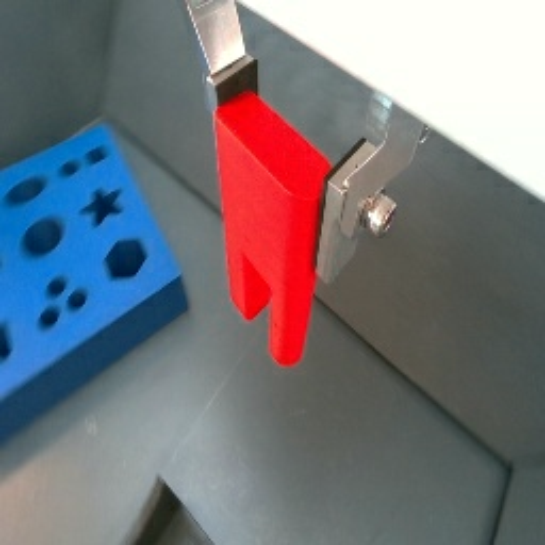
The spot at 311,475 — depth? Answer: 30.3 centimeters
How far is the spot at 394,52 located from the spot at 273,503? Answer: 29.2 centimeters
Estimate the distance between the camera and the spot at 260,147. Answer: 11.9 centimeters
